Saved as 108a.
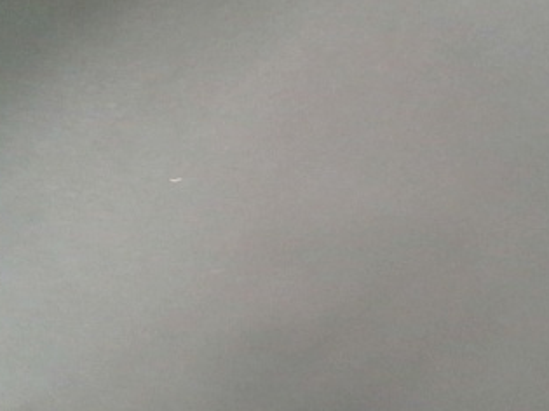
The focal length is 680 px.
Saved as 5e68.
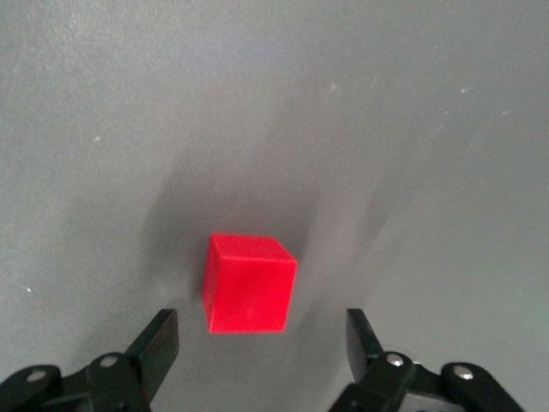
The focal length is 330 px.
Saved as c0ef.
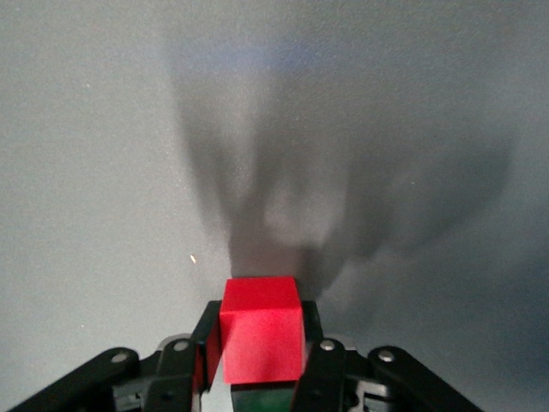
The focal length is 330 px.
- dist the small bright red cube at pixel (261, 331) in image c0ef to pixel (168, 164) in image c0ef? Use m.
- Around 0.082 m.
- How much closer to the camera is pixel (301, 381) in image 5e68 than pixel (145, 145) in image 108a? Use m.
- 0.264 m.
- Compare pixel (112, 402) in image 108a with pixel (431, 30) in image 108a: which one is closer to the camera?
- Pixel (431, 30) in image 108a.
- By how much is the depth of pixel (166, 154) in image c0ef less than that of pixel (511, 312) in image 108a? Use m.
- 0.309 m.
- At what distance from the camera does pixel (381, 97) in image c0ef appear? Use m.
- Around 0.126 m.
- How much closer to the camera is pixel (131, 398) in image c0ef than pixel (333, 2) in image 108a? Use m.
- 0.312 m.
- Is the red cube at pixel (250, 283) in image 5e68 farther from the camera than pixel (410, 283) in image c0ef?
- No.
